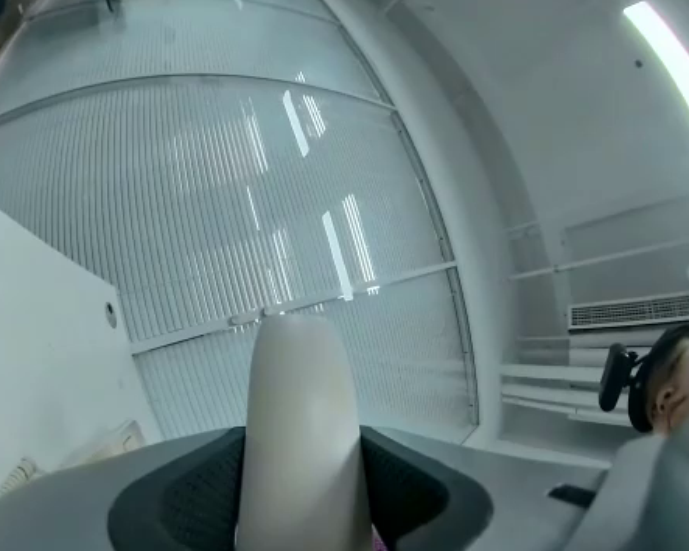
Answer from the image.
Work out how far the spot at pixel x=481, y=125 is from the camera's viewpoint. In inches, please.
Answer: The camera is 80.8 in from the spot at pixel x=481, y=125.
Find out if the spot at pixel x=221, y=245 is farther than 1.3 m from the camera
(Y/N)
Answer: N
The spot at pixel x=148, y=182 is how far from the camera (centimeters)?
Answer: It's about 60.5 cm away.
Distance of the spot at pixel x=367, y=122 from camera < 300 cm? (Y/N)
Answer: Y
